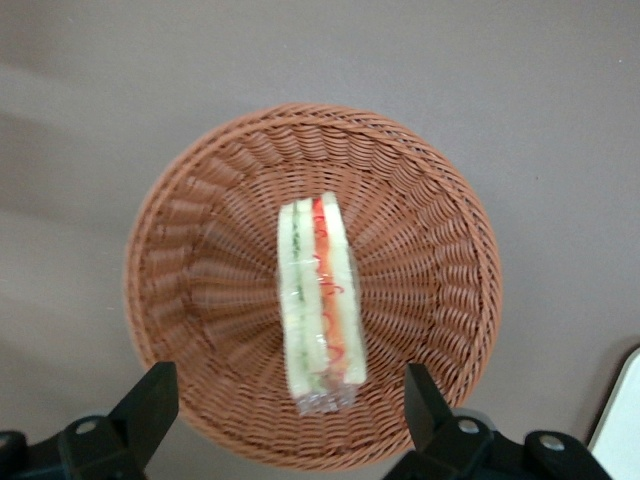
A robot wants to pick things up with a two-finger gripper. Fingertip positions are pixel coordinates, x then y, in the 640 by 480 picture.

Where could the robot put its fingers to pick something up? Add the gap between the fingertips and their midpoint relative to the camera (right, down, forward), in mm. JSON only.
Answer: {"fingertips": [[260, 292], [379, 296]], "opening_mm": 81, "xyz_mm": [-2, 34, 265]}

